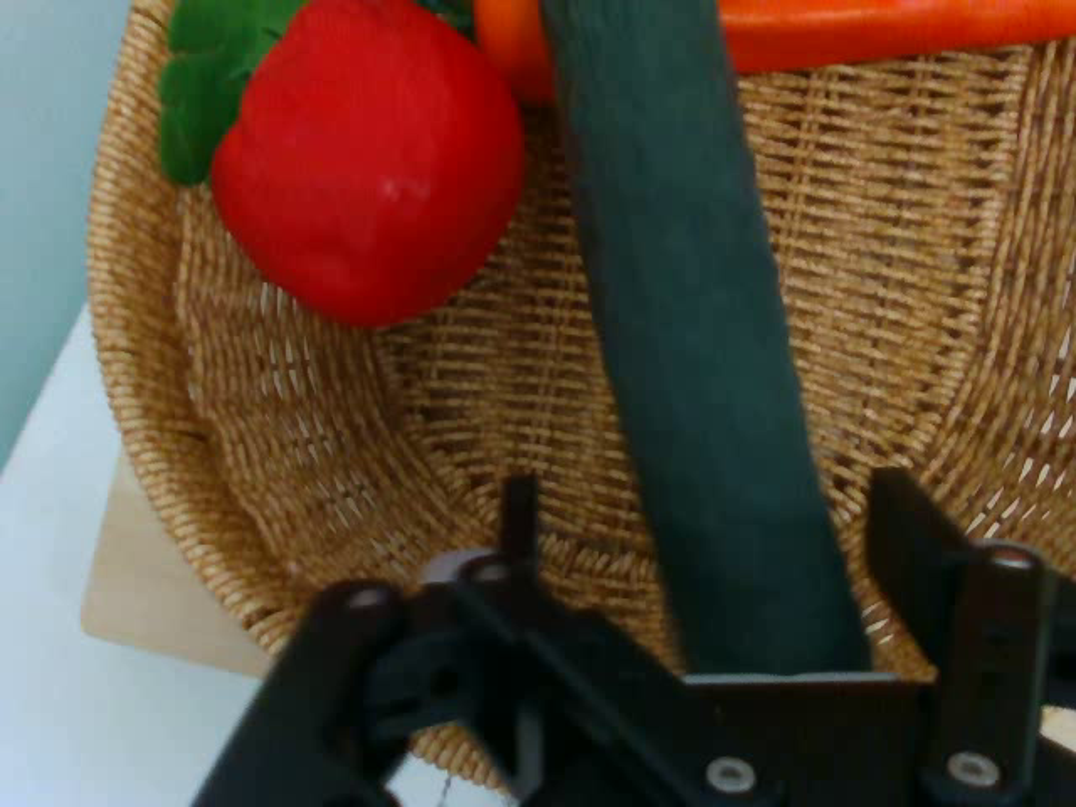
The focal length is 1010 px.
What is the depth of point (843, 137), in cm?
28.5
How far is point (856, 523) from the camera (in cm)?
27.2
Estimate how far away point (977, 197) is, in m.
0.28
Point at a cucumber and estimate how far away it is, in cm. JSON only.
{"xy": [690, 335], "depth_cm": 18.4}
